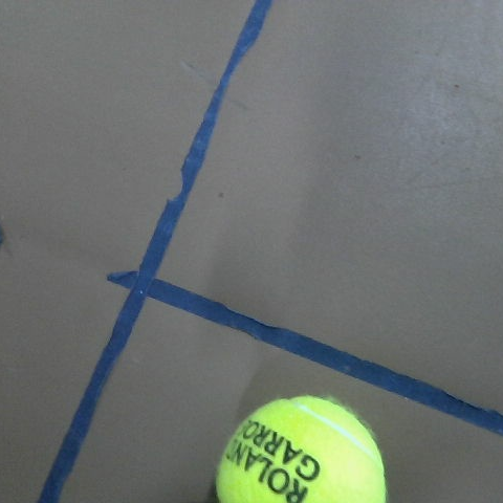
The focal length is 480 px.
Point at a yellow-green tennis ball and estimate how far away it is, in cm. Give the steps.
Pixel: (301, 450)
Endpoints: (226, 449), (377, 449)
Apparent size = 377 - 226 = 151 px
True size ≈ 6.1 cm
Depth = focal length * true size / apparent size = 480 * 6.1 / 151 = 19.4 cm
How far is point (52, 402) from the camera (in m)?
0.244
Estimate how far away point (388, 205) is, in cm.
25.1
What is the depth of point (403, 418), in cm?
23.5
